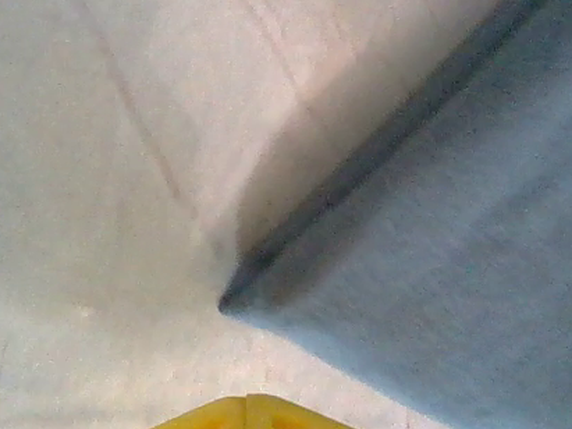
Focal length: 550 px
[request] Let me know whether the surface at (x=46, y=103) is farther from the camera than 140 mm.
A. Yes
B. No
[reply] B. No
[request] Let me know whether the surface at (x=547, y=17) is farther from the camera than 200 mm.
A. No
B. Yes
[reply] A. No
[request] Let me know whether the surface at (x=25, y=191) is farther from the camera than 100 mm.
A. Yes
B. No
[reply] B. No
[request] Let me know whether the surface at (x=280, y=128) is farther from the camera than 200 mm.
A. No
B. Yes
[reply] A. No
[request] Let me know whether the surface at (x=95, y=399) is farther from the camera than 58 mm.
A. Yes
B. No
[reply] A. Yes
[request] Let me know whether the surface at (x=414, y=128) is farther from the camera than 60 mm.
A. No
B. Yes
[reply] B. Yes
